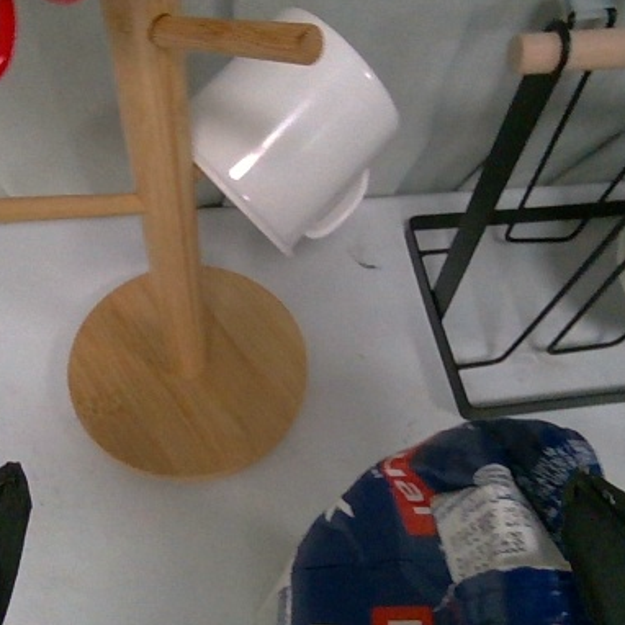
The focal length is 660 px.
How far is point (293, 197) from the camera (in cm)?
23.6
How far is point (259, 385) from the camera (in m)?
0.338
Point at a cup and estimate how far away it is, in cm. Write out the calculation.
Position in the image: (287, 136)
Endpoints: (229, 198), (366, 62)
Size in pixels = sqrt((366 - 229)^2 + (198 - 62)^2) = 193 px
True size ≈ 6.7 cm
Depth = focal length * true size / size in pixels = 660 * 6.7 / 193 = 22.9 cm
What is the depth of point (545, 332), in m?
0.360
